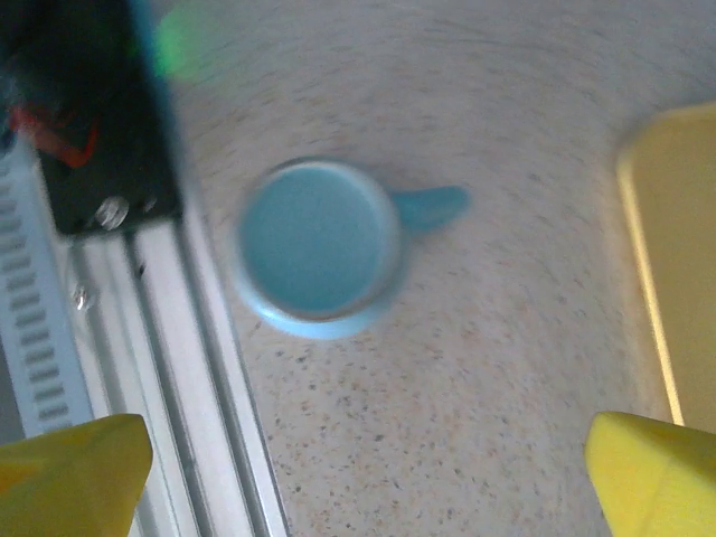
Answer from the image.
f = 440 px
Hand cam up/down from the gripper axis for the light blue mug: up
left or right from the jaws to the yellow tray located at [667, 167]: right
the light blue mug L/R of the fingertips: left
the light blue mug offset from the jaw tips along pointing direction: 0.073 m
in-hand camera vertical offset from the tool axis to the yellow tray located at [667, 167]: up by 0.015 m
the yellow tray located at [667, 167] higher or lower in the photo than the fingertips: higher
